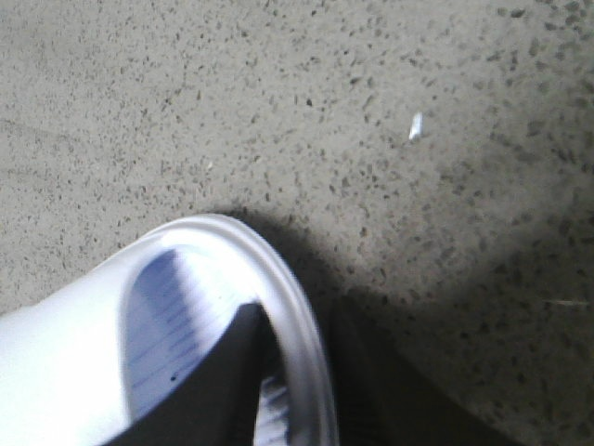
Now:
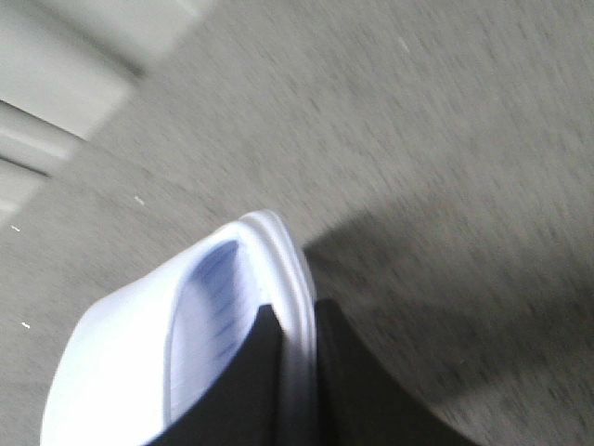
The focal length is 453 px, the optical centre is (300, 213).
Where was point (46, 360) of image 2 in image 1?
out of view
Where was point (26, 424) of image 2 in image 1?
out of view
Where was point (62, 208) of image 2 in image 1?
out of view
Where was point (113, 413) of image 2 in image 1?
out of view
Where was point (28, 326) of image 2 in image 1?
out of view
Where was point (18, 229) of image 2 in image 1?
out of view
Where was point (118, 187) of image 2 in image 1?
out of view
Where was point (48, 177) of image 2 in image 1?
out of view
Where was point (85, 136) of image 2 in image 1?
out of view
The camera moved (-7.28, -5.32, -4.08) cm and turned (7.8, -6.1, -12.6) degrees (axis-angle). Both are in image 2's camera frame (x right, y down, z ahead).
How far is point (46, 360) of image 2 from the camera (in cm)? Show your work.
Same point in image 1: out of view, so can't triangulate
Depth by eye ≈ 41.3 cm
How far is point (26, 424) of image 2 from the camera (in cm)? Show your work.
Same point in image 1: out of view, so can't triangulate
Depth by eye ≈ 39.8 cm
